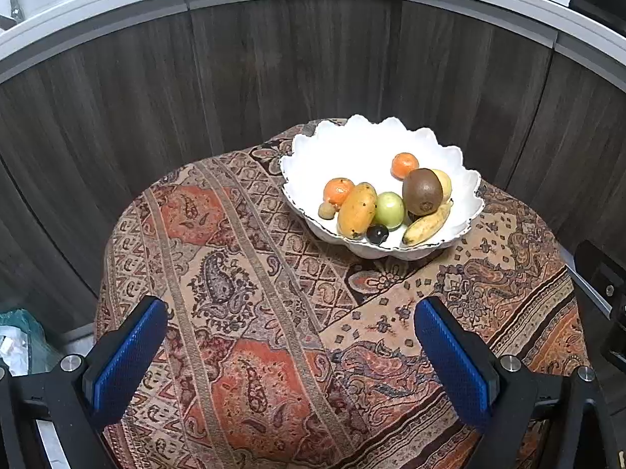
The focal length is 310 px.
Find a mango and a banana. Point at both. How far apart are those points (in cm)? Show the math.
Mango: at (357, 210), depth ~ 36.6 cm
Banana: at (426, 225), depth ~ 36.2 cm
Gap across the image ~ 9.1 cm
Depth gap = 36.6 - 36.2 = 0.4 cm
Straight-line distance = sqrt(gap across the image**2 + depth gap**2) = sqrt(9.1**2 + 0.4**2) = 9.1 cm
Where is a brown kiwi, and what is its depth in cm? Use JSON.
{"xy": [421, 190], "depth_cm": 35.4}
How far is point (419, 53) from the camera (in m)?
0.56
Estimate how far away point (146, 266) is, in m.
0.37
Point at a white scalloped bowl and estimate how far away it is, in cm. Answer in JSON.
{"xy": [456, 171], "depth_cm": 42.5}
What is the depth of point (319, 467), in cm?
20.2
